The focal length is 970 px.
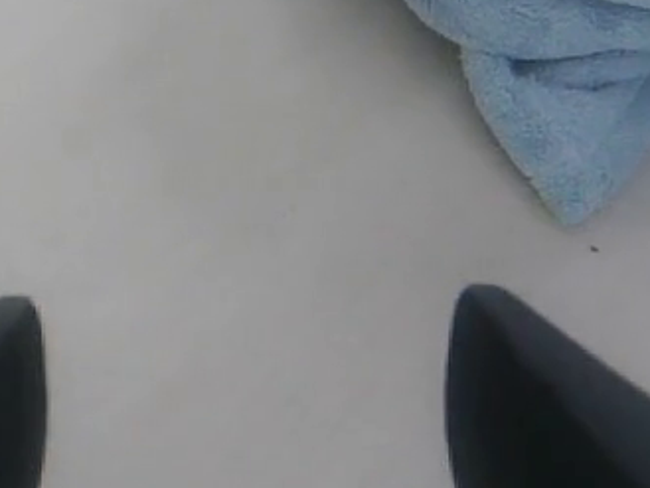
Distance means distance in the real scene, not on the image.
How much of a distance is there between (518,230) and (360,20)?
9.7 centimetres

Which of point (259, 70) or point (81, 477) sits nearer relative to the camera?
point (81, 477)

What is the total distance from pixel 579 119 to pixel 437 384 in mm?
109

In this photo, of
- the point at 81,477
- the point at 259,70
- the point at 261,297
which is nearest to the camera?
the point at 81,477

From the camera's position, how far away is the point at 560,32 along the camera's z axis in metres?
0.328

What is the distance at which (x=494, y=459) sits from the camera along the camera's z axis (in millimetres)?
109

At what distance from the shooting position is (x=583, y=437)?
8.6 cm

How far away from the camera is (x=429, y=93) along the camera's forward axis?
35.7 centimetres

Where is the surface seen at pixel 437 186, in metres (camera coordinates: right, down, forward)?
(0.039, -0.020, 0.342)

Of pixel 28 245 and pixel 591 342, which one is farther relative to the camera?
pixel 591 342

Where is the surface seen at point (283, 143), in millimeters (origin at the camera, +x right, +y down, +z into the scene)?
(-14, -35, 333)

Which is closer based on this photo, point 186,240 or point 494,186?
point 186,240

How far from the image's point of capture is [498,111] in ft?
1.139

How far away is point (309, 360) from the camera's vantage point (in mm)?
305

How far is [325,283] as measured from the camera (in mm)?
316

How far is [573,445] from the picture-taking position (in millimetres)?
88

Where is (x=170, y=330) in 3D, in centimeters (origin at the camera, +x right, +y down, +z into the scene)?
(-4.7, 2.6, 29.7)

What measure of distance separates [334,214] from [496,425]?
222 millimetres

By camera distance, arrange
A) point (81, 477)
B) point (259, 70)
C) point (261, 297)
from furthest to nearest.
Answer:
point (259, 70) > point (261, 297) > point (81, 477)

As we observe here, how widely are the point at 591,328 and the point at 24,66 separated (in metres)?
0.209

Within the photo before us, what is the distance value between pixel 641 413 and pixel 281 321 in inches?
8.68

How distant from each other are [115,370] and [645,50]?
20.5 cm

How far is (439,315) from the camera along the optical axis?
1.058 feet
